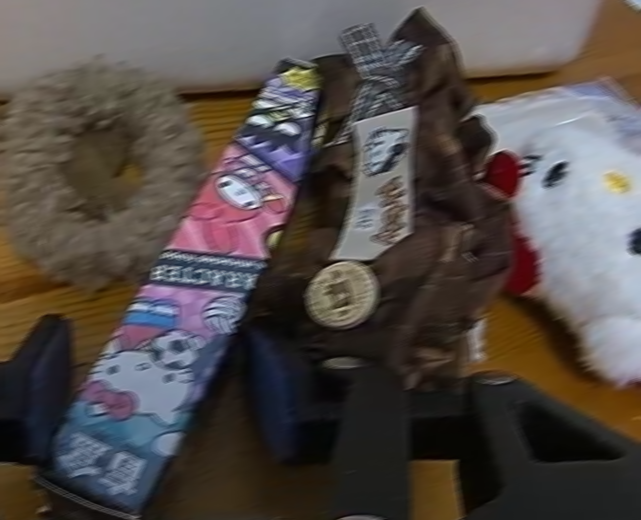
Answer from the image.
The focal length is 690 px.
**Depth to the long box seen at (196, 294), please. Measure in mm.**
147 millimetres

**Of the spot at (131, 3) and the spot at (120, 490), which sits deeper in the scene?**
the spot at (131, 3)

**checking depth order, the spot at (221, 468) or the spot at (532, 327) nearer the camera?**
the spot at (221, 468)

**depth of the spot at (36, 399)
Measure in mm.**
104 millimetres

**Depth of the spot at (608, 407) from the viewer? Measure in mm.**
185 millimetres

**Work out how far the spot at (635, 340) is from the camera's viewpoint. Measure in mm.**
167 millimetres

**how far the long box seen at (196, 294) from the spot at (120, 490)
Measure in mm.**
47 millimetres

